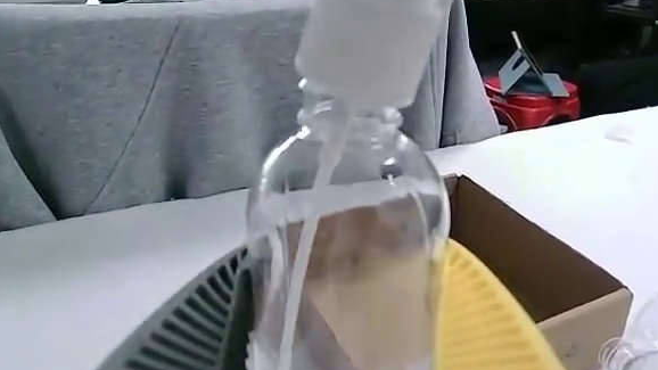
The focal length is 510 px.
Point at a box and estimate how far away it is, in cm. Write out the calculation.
Position in the image: (582, 302)
Endpoints: (467, 179), (607, 341)
Span in the image = sqrt((607 - 467)^2 + (341 - 179)^2) = 214 px
True span: about 13.2 cm
Depth = focal length * true span / span in the image = 510 * 13.2 / 214 = 31.5 cm
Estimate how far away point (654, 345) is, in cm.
30.6
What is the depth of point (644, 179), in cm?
47.8
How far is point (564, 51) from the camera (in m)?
1.655
